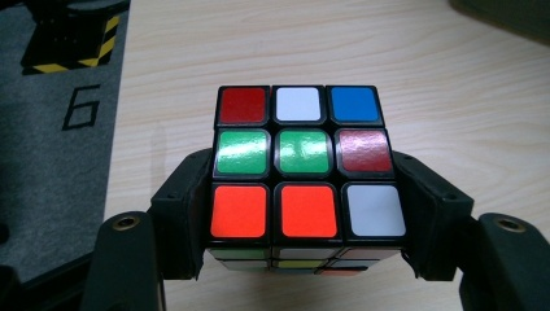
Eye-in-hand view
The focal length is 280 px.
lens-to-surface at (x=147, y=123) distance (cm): 19.6
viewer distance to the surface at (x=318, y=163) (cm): 7.6
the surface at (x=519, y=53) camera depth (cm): 22.7
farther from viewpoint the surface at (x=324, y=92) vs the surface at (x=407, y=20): surface at (x=407, y=20)
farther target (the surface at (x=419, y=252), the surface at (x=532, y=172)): surface at (x=532, y=172)
